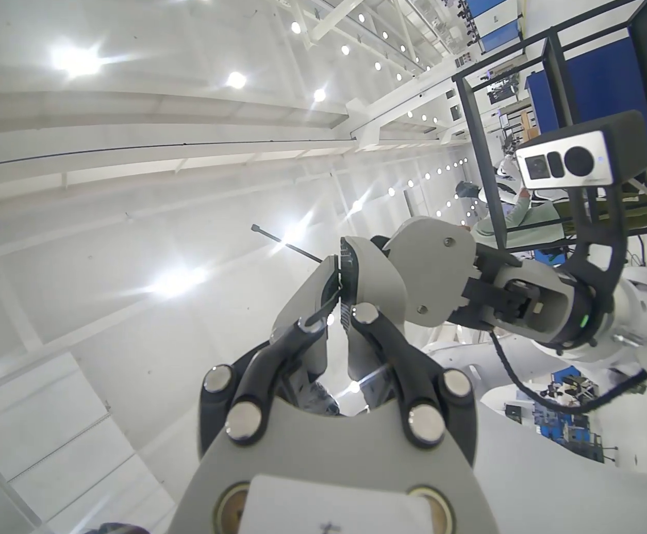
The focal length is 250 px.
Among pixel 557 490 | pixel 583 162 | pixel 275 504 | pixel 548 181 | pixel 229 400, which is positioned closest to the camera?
pixel 275 504

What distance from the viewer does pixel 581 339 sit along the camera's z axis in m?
0.15

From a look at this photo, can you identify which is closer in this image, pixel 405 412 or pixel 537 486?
pixel 405 412

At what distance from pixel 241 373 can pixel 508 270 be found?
5.84 inches

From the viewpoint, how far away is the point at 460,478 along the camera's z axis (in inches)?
1.98

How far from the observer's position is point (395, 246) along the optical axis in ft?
0.46

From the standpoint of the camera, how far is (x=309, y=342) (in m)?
0.09

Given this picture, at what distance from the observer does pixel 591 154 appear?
0.12 m

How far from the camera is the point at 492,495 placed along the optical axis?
10.05 inches

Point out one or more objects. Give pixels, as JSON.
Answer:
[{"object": "zip tie", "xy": [287, 245]}]

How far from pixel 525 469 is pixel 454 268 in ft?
1.09

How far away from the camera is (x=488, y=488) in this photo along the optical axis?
0.861ft

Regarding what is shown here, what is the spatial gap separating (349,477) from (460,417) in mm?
32

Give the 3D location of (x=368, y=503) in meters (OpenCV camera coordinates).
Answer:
(0.009, 0.046, 0.046)

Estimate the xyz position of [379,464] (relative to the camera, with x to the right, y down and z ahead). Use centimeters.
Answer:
(1.2, 4.3, 5.3)

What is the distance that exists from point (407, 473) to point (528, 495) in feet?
1.19

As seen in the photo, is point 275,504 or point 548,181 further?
point 548,181

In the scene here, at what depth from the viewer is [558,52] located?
28.92 inches
